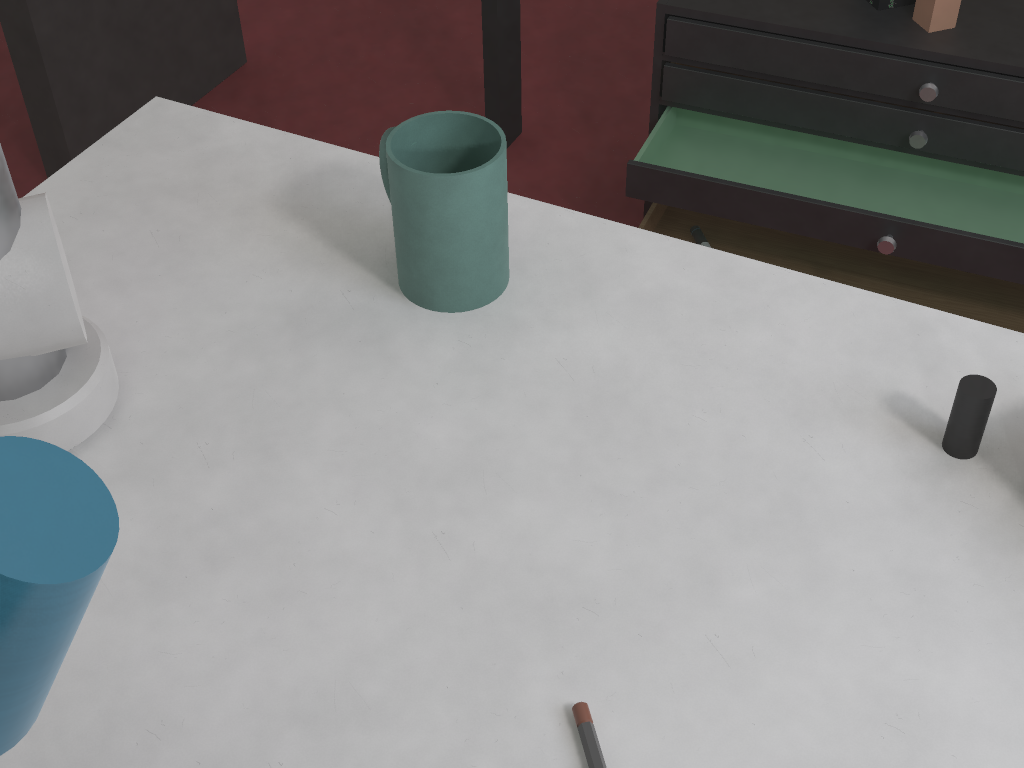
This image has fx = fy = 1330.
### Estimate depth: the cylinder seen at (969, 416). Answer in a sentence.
I'd estimate 29.5 in.

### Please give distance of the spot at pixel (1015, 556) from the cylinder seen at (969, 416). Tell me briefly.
Around 3.2 in, point to point.

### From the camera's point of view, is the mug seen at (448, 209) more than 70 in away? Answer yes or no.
no

